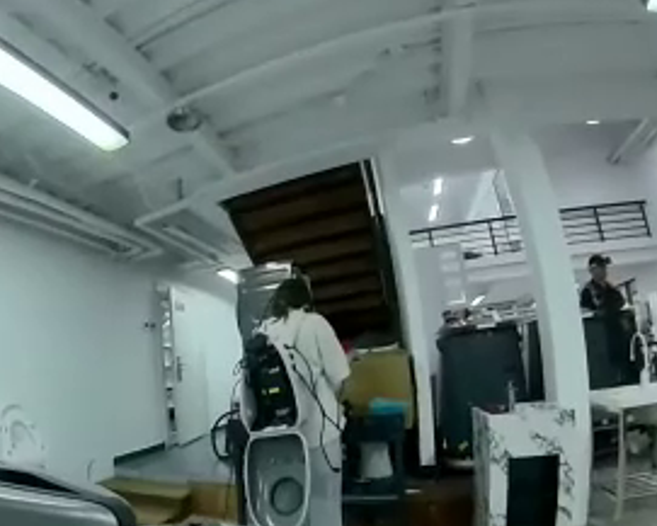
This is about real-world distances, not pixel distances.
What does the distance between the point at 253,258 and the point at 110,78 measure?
88.29 inches

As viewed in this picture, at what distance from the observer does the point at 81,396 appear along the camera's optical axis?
2477 millimetres

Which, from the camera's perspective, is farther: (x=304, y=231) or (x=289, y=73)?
(x=304, y=231)

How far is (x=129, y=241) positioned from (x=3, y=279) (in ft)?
4.278

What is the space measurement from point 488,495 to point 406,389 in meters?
0.794

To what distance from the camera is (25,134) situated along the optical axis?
1.920m

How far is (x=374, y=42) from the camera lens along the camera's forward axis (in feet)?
7.113

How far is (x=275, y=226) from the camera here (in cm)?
360.6

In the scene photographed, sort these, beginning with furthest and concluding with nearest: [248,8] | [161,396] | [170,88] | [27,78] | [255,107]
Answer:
[161,396] → [255,107] → [170,88] → [248,8] → [27,78]

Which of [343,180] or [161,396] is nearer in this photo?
[343,180]

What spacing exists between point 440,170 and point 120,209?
459.6 centimetres

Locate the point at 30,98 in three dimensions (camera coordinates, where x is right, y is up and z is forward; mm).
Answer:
(-1332, 888, 1351)

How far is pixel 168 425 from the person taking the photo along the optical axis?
367.8 cm

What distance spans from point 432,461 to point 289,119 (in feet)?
8.350

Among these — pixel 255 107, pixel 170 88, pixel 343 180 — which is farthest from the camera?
pixel 343 180

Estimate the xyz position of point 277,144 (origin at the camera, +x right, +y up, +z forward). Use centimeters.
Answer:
(-35.8, 92.1, 284.9)

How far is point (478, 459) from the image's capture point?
6.381 ft

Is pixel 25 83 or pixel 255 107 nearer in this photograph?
pixel 25 83

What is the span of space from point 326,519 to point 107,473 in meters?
2.304

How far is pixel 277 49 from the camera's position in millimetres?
2052

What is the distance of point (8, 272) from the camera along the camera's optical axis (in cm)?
207.4

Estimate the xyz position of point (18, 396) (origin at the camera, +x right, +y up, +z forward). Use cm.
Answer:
(-218.4, -90.3, 186.0)

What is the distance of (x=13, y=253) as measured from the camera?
2.159m
